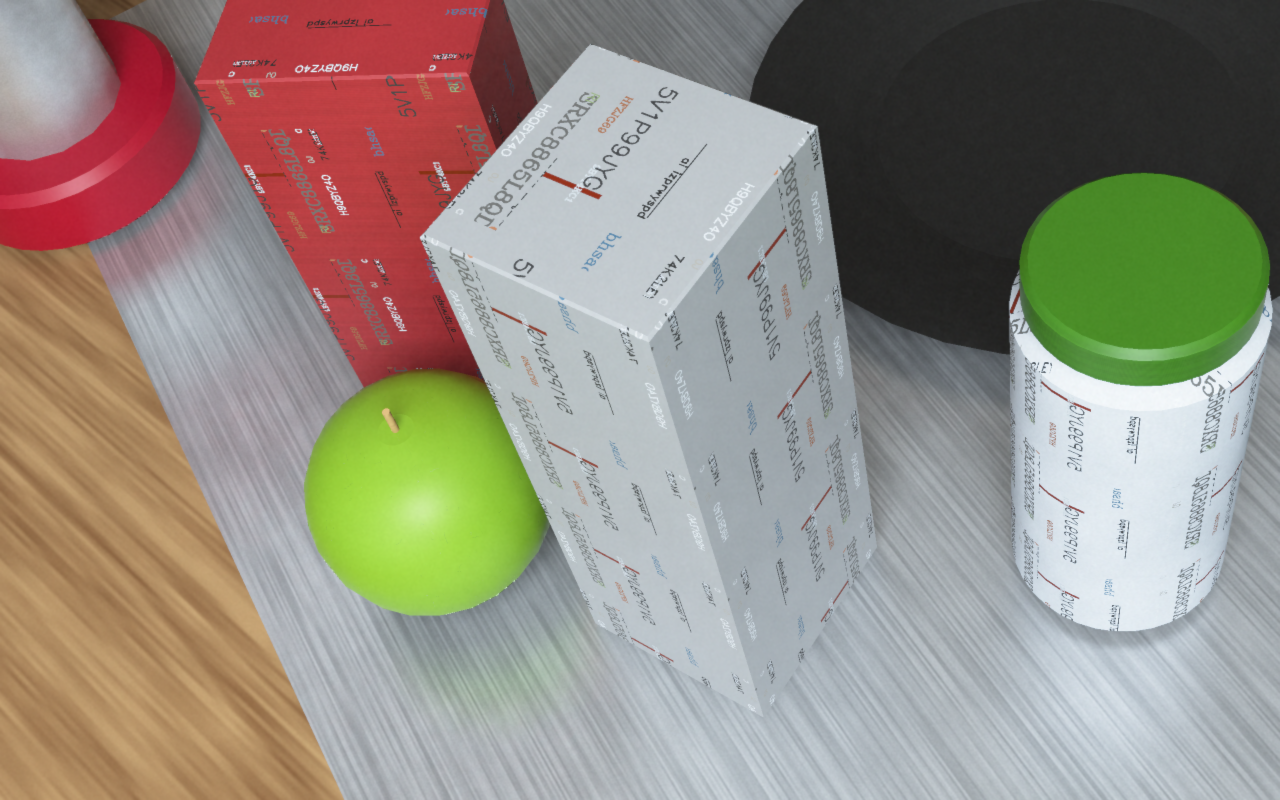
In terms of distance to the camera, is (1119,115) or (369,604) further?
(1119,115)

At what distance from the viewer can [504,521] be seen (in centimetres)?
52.8

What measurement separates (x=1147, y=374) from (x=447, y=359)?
0.863 ft

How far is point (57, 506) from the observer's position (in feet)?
2.076

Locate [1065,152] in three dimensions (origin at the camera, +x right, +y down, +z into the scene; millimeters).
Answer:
(161, -94, 633)

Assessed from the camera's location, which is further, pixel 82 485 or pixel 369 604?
pixel 82 485

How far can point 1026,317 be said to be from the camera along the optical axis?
0.431 meters

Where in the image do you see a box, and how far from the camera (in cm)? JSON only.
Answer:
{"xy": [367, 150], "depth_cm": 50.1}

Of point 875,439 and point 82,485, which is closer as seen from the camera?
point 875,439

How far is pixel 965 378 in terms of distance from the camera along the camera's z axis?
589 mm

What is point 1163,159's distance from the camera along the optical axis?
2.043ft

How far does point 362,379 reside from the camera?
0.609m

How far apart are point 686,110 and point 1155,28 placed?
13.02 inches

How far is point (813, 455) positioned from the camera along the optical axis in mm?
476

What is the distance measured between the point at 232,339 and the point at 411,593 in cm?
18.2

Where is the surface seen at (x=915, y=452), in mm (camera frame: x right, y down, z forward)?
(95, 18, 576)

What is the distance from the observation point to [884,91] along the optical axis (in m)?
0.668

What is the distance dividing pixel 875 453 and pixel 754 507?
0.442 ft
